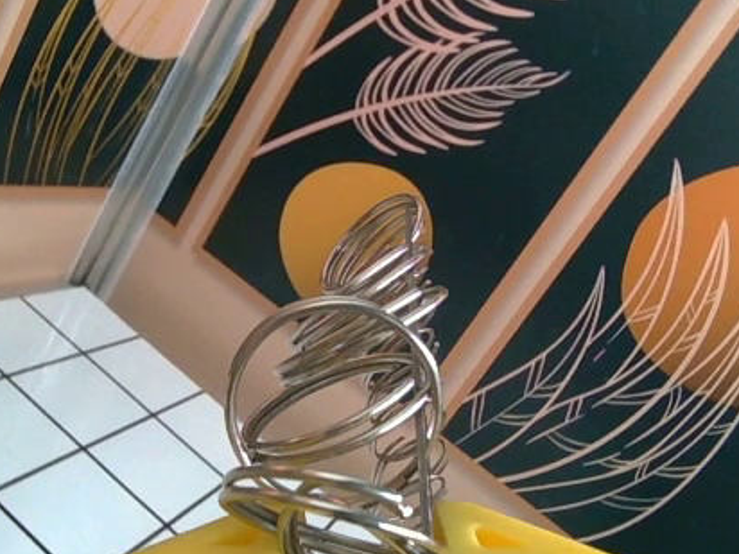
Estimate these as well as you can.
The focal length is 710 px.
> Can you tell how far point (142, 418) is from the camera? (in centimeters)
68.5
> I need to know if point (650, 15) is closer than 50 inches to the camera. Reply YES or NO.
YES
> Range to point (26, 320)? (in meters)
0.711
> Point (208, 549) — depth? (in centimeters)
7.8
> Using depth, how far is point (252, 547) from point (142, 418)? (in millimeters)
652
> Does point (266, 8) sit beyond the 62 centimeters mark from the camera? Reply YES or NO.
YES
